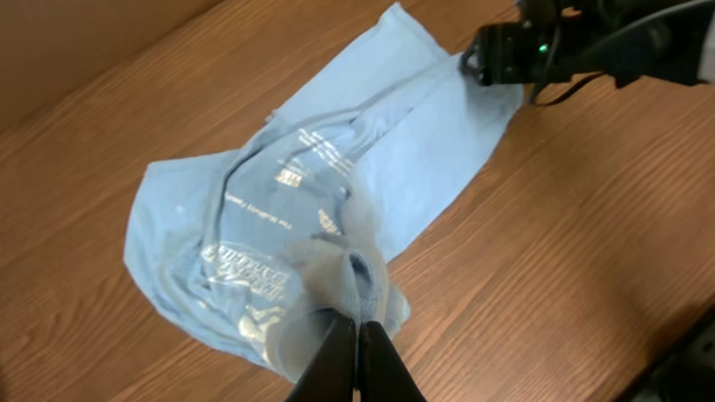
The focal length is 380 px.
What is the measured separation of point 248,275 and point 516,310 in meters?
0.34

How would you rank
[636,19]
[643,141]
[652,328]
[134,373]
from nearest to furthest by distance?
[636,19] < [134,373] < [652,328] < [643,141]

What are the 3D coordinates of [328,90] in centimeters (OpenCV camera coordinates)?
(-4.0, -15.5, 53.3)

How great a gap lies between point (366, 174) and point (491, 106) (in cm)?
20.4

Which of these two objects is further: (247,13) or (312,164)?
(247,13)

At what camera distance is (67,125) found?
0.51 meters

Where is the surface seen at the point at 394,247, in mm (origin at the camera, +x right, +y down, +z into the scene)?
(47, 59, 487)

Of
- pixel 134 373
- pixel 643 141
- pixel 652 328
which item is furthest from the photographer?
pixel 643 141

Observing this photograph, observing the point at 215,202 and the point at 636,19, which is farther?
the point at 215,202

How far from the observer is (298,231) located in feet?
1.60

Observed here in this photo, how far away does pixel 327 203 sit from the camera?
498 mm

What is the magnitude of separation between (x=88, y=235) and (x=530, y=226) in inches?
22.52

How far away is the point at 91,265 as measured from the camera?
470 millimetres

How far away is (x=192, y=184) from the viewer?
0.50 m

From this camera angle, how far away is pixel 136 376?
0.45 meters

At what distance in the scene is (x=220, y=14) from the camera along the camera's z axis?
21.78 inches

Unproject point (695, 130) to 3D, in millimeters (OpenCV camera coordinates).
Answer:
(487, -102, 539)

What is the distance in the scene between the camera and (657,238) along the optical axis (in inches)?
19.81

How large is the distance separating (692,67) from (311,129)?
15.47 inches

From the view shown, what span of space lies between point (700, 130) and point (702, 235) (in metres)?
0.15

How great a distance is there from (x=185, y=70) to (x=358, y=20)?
259 mm

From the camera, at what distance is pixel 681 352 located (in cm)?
45.4

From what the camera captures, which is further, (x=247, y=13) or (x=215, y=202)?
(x=247, y=13)
